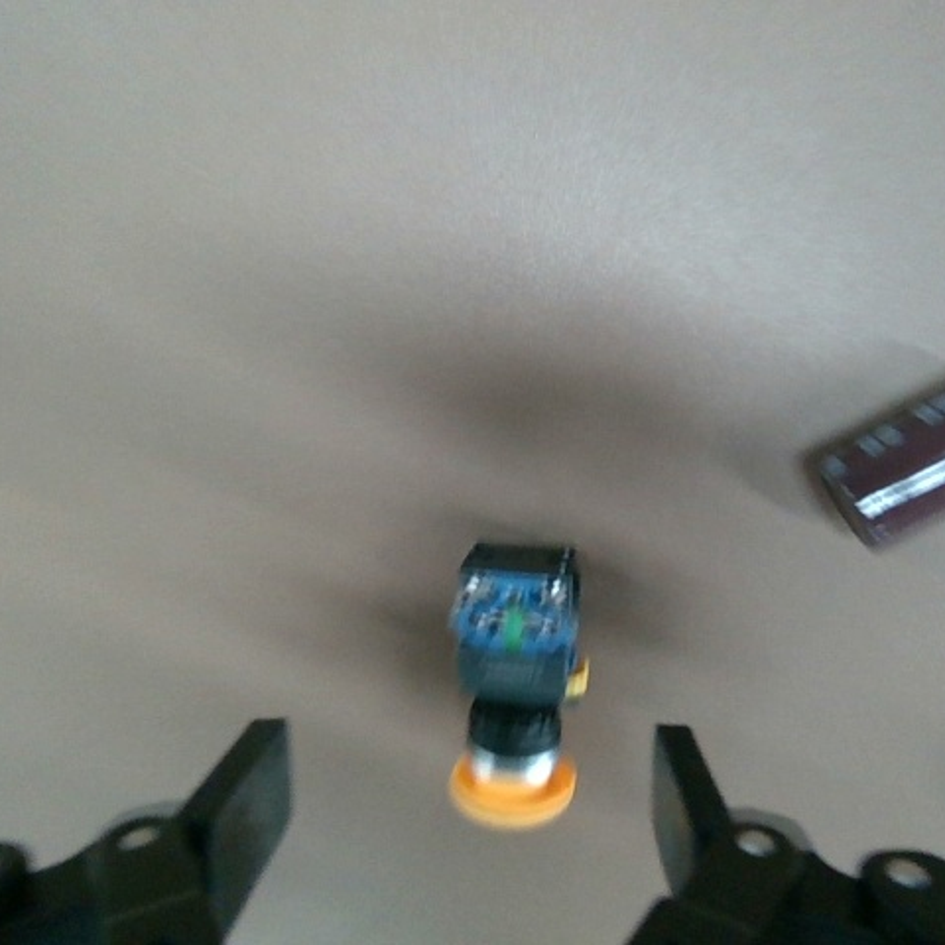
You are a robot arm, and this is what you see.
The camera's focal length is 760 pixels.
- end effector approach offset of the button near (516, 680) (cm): 5.3
